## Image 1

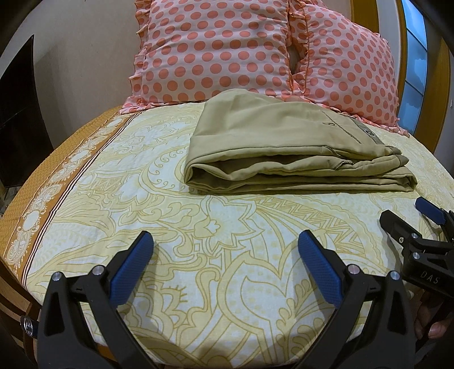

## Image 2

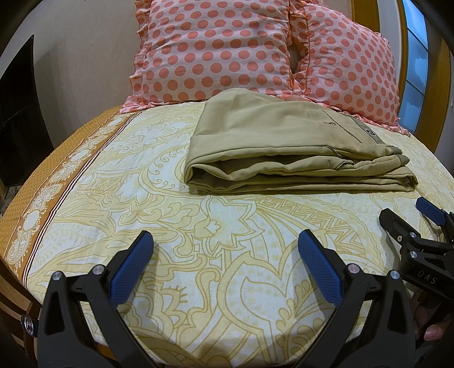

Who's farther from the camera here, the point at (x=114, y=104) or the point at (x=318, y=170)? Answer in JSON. {"value": "point at (x=114, y=104)"}
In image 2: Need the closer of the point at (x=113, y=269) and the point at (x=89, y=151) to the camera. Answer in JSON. {"value": "point at (x=113, y=269)"}
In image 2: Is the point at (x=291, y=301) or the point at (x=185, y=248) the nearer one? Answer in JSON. {"value": "point at (x=291, y=301)"}
